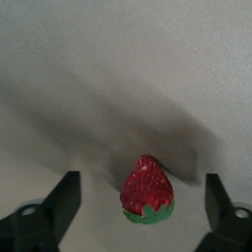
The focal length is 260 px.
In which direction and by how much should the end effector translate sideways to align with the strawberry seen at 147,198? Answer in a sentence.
With respect to the gripper tips, the lateral displacement of the strawberry seen at 147,198 is 4 millimeters to the right.
